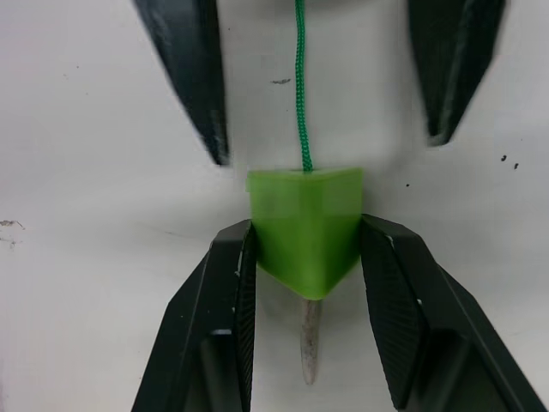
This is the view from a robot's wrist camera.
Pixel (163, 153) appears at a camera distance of 103 mm.
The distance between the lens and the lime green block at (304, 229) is 81 mm.
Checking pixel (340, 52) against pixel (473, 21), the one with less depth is pixel (473, 21).
